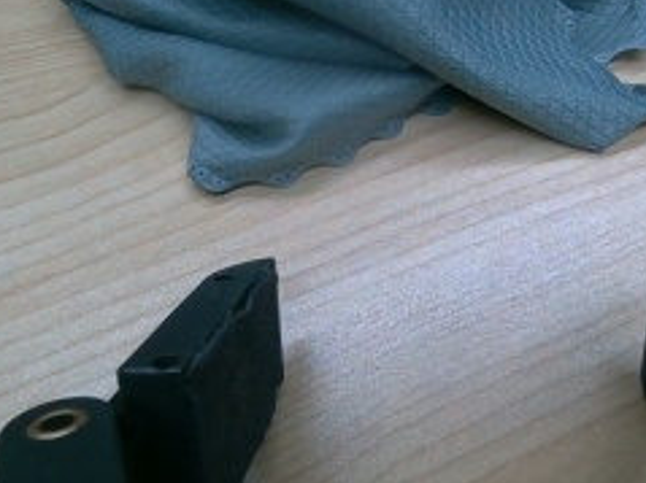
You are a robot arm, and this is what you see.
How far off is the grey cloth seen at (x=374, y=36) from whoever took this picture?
Around 4.8 inches.
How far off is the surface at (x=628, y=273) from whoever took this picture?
Around 4.3 inches.
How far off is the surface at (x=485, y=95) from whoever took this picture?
Around 4.9 inches.
